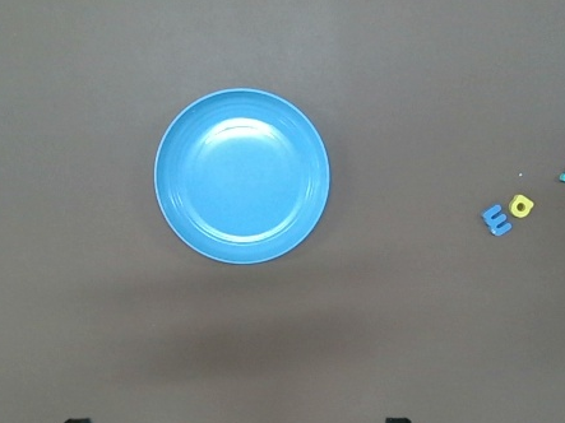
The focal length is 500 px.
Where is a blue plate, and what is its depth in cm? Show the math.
Position in the image: (240, 166)
Edge pixels: (154, 176), (328, 176)
Apparent size = 328 - 154 = 174 px
True size ~ 19.6 cm
Distance = focal length * true size / apparent size = 500 * 19.6 / 174 = 56.3 cm
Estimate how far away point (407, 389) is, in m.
0.639
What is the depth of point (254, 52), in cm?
55.7
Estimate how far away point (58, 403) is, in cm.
62.1
